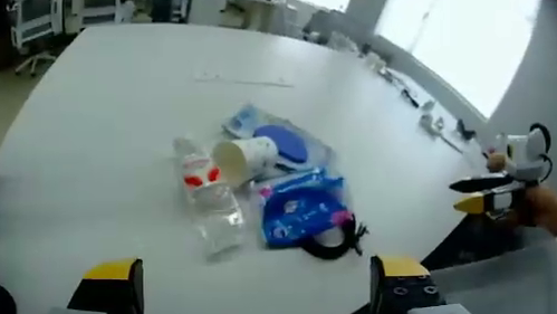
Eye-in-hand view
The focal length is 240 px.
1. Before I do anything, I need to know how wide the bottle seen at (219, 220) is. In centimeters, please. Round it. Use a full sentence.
The bottle seen at (219, 220) measures 5 cm across.
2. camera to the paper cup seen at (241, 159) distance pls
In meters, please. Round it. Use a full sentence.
Along the camera's viewing axis, the paper cup seen at (241, 159) is 0.31 m out.
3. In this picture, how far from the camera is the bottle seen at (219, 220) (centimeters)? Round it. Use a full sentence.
In this image, the depth of the bottle seen at (219, 220) is roughly 27 cm.
